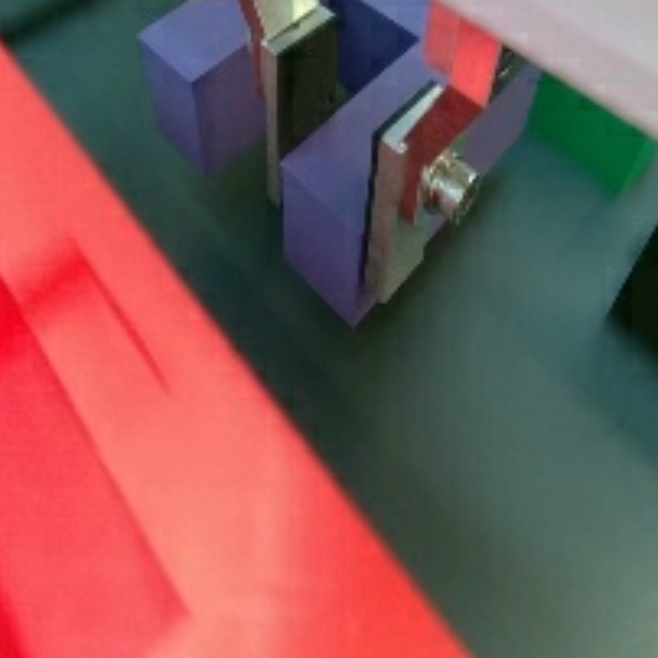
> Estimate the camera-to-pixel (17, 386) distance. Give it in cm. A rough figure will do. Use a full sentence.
Pixel (17, 386) sits 15 cm from the camera.
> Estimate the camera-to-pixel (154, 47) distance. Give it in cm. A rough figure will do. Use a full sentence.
Pixel (154, 47) sits 17 cm from the camera.
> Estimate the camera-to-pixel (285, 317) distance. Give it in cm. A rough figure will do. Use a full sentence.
Pixel (285, 317) sits 18 cm from the camera.
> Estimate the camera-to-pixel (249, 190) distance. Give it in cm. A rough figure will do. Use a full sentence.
Pixel (249, 190) sits 21 cm from the camera.
